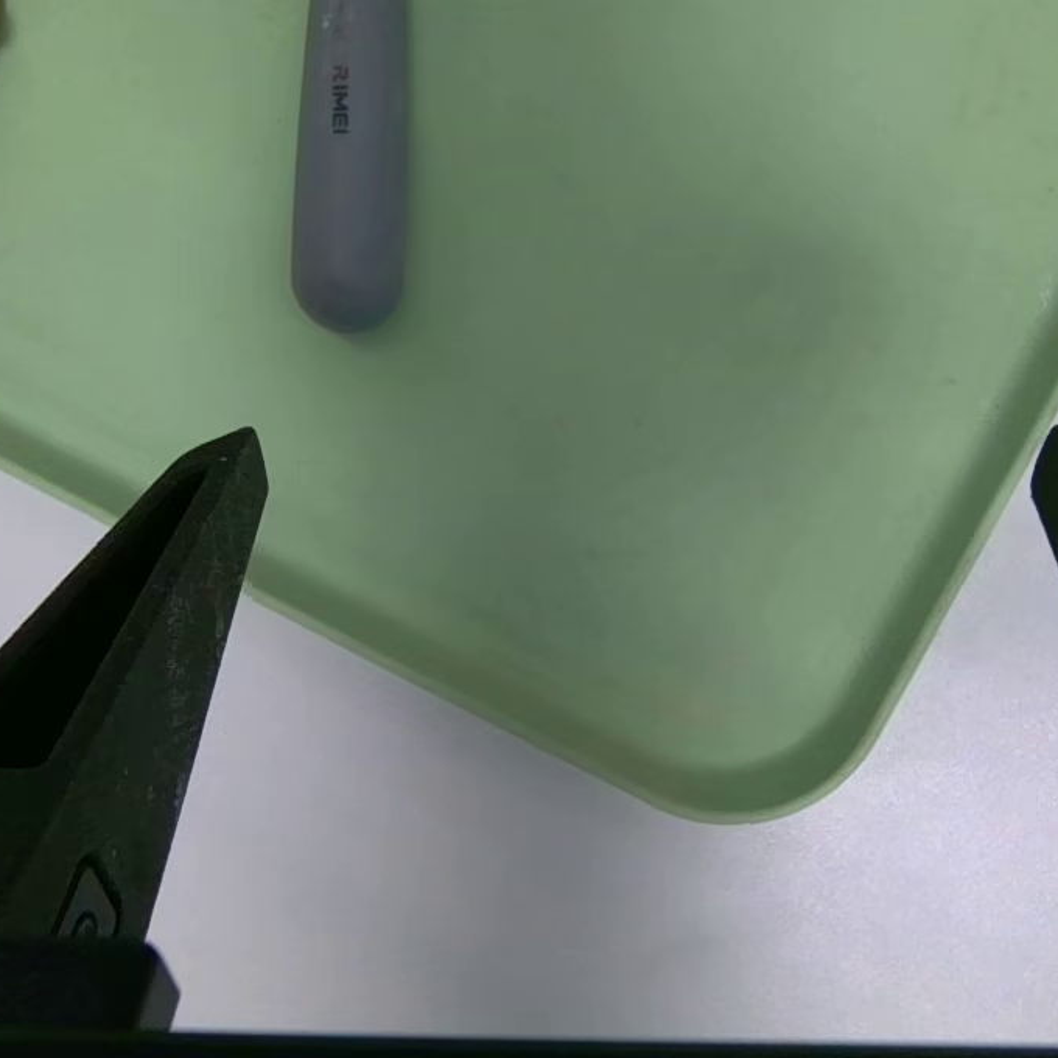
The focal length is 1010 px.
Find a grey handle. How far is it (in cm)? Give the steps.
Pixel: (346, 277)
Edges: (299, 131), (407, 136)
Span in the image = √((407 − 299)² + (136 − 131)²) = 108 px
Actual span ≈ 2.1 cm
Distance from the camera = focal length × actual span / span in the image = 1010 × 2.1 / 108 = 19.6 cm
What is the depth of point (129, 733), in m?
0.08
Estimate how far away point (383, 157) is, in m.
0.20
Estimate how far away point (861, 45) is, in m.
0.21
